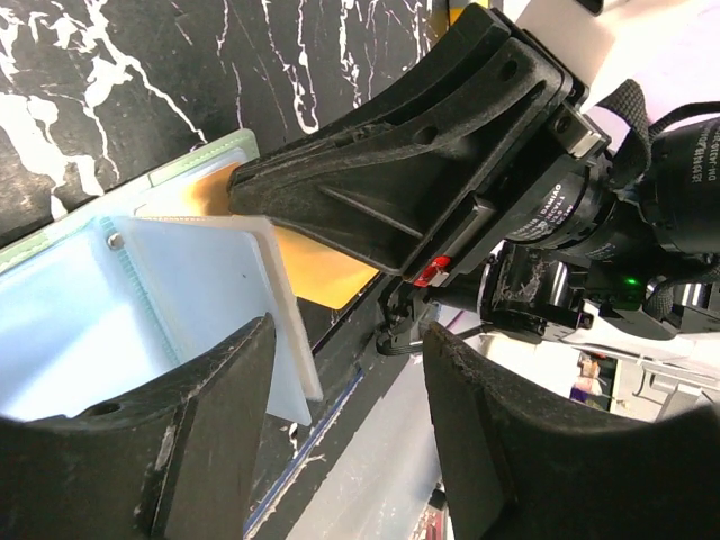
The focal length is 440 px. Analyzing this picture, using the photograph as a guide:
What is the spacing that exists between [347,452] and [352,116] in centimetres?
30.9

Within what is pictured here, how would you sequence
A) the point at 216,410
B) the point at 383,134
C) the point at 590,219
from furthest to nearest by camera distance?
the point at 590,219 > the point at 383,134 > the point at 216,410

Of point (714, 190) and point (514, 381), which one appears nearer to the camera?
point (514, 381)

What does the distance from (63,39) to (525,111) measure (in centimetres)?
15.0

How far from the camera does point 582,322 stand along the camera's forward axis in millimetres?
356

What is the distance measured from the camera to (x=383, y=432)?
0.459 meters

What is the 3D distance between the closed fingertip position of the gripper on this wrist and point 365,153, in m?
0.064

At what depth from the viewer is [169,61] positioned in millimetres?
167

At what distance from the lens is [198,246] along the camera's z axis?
0.484 ft

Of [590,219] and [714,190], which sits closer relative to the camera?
[714,190]

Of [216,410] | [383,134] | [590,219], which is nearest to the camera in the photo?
[216,410]

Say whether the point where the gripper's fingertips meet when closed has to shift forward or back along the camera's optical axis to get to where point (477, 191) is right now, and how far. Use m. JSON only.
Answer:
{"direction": "forward", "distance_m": 0.023}

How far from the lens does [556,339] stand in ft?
1.256

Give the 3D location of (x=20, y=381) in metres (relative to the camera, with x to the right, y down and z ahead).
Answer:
(-0.106, 0.035, 0.140)

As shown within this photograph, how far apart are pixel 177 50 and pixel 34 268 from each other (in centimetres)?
9.6

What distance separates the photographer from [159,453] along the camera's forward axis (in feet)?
0.206

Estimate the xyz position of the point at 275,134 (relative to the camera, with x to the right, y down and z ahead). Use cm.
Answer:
(-4.0, -7.1, 22.6)

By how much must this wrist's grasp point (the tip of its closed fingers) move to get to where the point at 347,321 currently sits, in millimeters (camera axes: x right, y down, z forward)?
(-2, 18, 191)

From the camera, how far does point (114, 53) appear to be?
0.490 feet

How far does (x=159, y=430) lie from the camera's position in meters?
0.064

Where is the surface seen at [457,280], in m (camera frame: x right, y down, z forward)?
(0.102, 0.007, 0.428)

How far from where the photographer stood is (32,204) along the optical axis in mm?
138

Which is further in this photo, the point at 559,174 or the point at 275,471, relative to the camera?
the point at 275,471

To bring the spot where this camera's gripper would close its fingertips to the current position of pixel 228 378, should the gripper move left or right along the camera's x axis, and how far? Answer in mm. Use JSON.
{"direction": "left", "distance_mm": 25}

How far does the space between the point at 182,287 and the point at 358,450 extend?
0.302 metres

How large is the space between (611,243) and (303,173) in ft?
0.506

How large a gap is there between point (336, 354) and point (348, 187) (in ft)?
0.619
